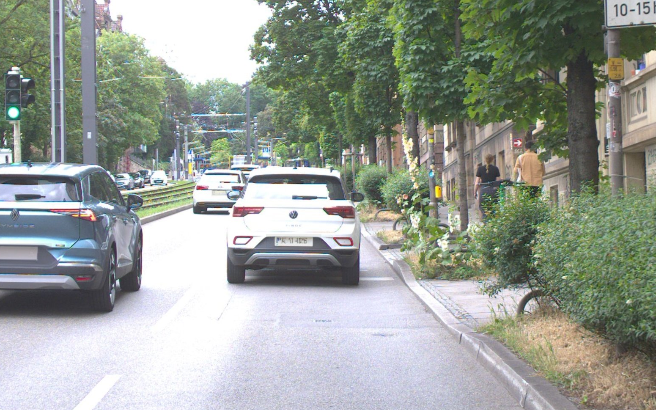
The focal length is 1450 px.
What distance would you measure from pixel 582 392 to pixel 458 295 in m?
8.37

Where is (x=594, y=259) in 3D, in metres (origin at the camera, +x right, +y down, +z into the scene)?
(1.43, 0.29, 7.77)

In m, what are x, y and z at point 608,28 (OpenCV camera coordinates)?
(2.03, -1.26, 10.47)

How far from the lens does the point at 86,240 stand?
46.2ft

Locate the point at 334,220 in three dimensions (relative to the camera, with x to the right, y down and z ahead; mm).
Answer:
(79, 188, 18195)

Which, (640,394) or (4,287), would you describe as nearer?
(640,394)

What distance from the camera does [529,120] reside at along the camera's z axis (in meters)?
11.8

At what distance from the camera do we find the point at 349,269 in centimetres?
1850

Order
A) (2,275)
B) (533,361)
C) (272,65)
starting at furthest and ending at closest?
(272,65) > (2,275) > (533,361)

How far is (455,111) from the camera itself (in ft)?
66.9

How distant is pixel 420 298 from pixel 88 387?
25.8 feet

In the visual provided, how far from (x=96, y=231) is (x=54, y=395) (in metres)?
4.43

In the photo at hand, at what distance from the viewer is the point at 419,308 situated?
16.4 metres

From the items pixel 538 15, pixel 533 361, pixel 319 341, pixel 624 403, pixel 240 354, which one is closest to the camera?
pixel 624 403

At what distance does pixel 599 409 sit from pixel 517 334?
3181mm

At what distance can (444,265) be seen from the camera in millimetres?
19821

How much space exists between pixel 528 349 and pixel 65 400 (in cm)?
343

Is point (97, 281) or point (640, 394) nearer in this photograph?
point (640, 394)

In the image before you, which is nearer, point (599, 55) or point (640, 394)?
point (640, 394)

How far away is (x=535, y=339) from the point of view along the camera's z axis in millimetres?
11099

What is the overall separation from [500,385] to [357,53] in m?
28.1

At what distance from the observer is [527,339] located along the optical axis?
11043 mm

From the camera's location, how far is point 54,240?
14.0 m
